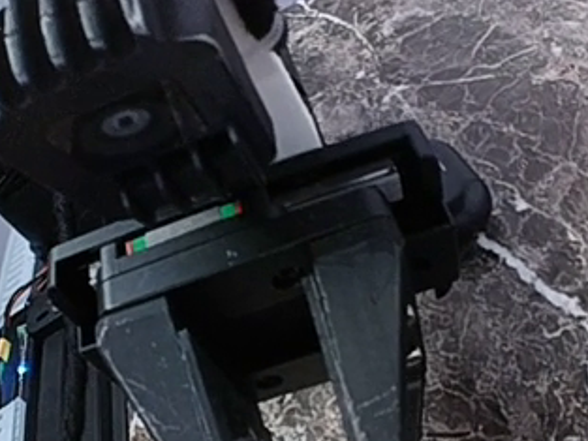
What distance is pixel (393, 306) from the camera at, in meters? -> Somewhere near 0.128 meters.
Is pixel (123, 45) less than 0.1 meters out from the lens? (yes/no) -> Yes.
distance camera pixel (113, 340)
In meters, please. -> 0.136 meters from the camera.
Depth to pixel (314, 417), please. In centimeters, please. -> It's about 25.5 centimeters away.
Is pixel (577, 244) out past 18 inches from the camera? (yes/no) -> No.
